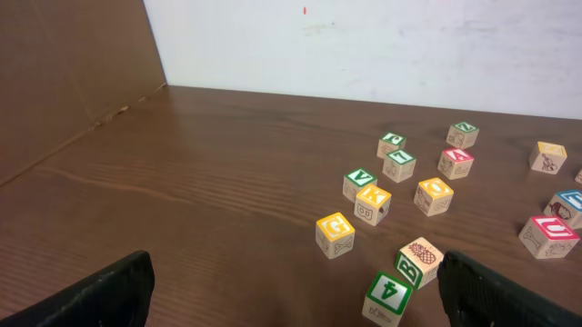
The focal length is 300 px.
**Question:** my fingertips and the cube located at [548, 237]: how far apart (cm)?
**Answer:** about 31.0 centimetres

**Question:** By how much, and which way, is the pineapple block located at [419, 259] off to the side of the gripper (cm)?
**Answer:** right: 11.5 centimetres

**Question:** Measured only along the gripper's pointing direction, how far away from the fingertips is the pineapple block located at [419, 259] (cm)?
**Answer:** about 13.0 centimetres

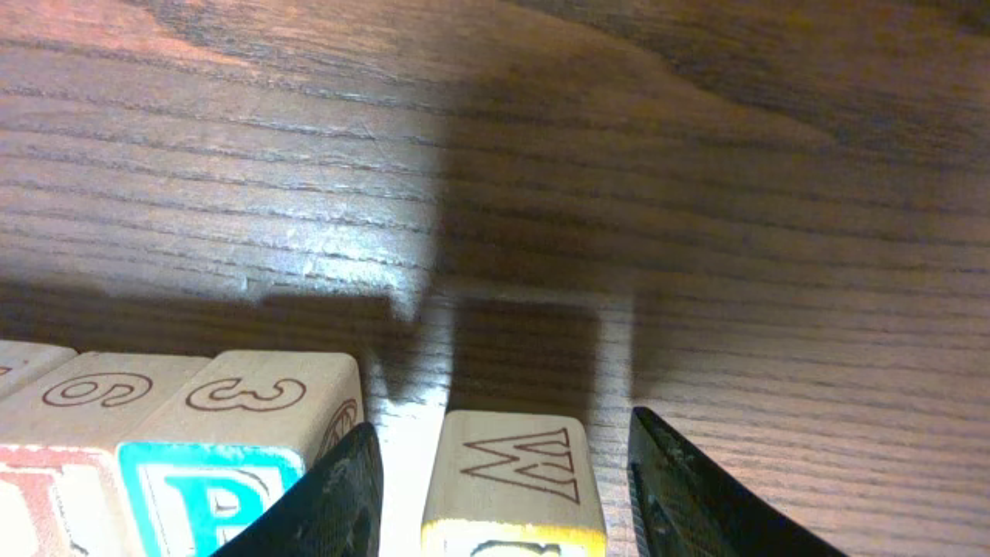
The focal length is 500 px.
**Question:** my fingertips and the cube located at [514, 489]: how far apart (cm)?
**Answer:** about 1.1 centimetres

